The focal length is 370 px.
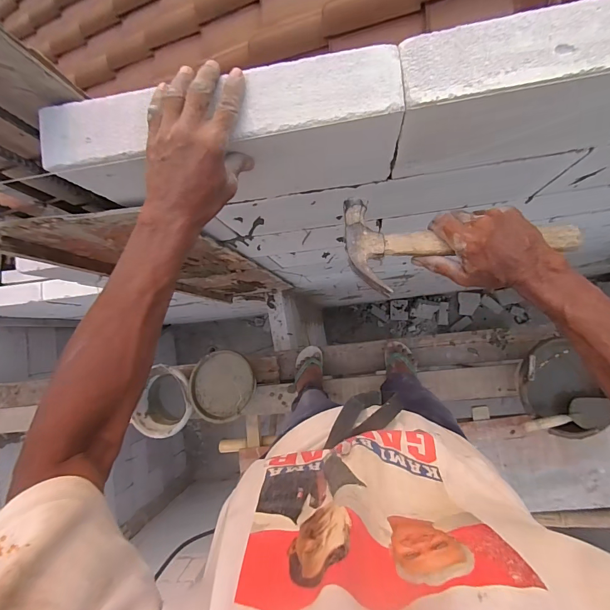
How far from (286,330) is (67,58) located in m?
1.51

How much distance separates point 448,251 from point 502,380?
3.317 feet

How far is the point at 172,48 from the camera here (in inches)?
52.48

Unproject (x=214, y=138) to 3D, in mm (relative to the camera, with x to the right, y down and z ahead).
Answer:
(-88, -162, 355)

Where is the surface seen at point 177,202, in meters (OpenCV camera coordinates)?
(-0.125, -0.100, 0.358)

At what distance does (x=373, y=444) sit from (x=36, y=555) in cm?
26.9

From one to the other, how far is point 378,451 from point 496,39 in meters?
0.42

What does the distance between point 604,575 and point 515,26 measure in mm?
464

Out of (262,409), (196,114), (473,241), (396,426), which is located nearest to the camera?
(196,114)

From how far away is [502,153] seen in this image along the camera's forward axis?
0.52 metres

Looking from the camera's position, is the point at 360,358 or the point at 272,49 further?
the point at 360,358

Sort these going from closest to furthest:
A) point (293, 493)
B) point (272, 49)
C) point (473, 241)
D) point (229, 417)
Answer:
point (293, 493) → point (473, 241) → point (272, 49) → point (229, 417)

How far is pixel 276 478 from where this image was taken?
1.114 ft

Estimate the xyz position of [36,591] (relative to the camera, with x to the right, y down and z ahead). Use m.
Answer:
(-0.147, 0.157, 0.200)

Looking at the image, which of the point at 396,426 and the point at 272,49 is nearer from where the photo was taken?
the point at 396,426

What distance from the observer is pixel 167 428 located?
130.4 cm

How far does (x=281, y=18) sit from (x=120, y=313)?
3.862ft

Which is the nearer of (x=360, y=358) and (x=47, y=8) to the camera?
(x=360, y=358)

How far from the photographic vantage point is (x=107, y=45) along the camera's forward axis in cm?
150.3

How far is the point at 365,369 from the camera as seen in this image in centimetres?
137.5

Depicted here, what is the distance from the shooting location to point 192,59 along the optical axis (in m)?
1.28

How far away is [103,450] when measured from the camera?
316 millimetres

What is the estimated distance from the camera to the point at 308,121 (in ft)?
1.28
